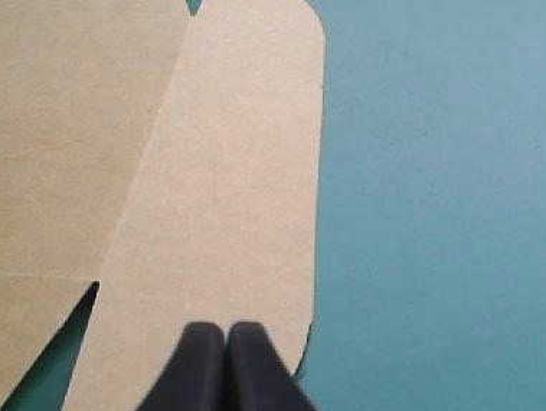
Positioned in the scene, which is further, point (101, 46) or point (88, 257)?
point (101, 46)

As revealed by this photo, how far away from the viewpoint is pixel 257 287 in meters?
0.30

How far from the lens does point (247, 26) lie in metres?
0.47

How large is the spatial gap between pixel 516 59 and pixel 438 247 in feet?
0.61

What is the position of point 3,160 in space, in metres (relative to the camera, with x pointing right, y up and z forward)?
(-0.136, 0.022, 0.350)

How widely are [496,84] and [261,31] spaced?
0.488 ft

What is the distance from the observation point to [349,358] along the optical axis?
27.9 centimetres

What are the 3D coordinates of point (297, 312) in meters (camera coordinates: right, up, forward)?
(0.010, -0.043, 0.292)

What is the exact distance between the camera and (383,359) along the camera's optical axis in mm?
280

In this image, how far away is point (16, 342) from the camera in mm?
269

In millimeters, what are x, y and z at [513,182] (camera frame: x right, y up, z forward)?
(119, 12, 368)

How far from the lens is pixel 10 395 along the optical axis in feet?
0.83

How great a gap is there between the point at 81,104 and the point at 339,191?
0.501ft

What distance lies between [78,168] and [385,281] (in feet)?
0.52

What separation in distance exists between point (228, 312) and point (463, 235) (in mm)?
119

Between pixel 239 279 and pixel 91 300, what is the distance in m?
0.06

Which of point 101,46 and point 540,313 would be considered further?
point 101,46

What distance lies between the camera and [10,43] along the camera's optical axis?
17.10 inches

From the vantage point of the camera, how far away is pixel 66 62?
0.42 m

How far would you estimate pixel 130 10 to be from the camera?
0.47 metres

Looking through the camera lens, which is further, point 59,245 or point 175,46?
point 175,46
